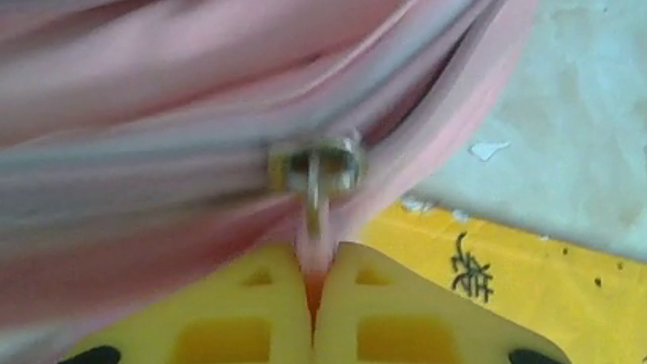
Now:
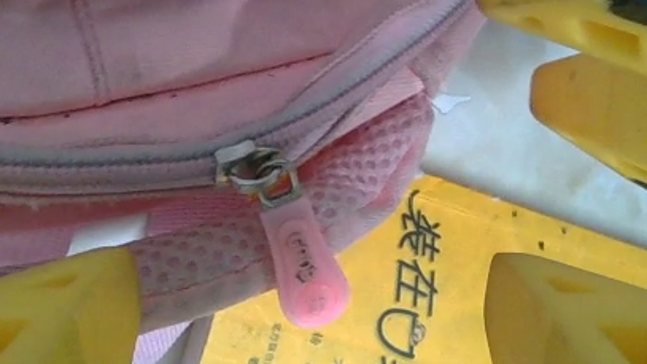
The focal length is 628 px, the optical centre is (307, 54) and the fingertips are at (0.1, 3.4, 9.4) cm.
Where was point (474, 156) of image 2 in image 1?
[519, 199]
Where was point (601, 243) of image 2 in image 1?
out of view
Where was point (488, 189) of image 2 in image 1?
[537, 229]
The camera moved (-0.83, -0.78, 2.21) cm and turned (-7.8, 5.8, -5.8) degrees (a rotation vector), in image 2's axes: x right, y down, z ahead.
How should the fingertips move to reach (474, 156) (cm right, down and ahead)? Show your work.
In image 1: (519, 199)
Lens distortion: small
With the camera's turn undone = (519, 199) rotated by (7.8, -5.8, 5.8) degrees = (436, 125)
Disparity in x = 436 - 474 = -38 px
Pixels from centre = 436 - 307 = 129 px
Depth = (focal length × move right - pixels from centre × move ahead) / disparity = (628 × (-0.83) - 129 × 2.21) / (-38) = (-521.24 - 285.09) / (-38) = -806.33 / (-38) = 21.2 cm
Right of the camera = (x - centre x) × depth / focal length = (474 - 307) × 21.2 / 628 = 5.6 cm
Down from the camera = (y - centre y) × depth / focal length = (156 - 54) × 21.2 / 628 = 3.4 cm
Offset = (right, down, depth) - fingertips = (5.6, 3.4, 21.2) - (0.1, 3.4, 9.4) = (5.5, 0.0, 11.8) cm
Between the fingers? no
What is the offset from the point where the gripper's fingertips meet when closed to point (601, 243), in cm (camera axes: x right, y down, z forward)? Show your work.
In image 1: out of view, so can't triangulate
Depth ≈ 22.5 cm
Right of the camera ≈ 10.7 cm
Down from the camera ≈ 6.9 cm
Offset = (right, down, depth) - fingertips = (10.7, 6.9, 22.5) - (0.1, 3.4, 9.4) = (10.6, 3.5, 13.1) cm
Between the fingers? no
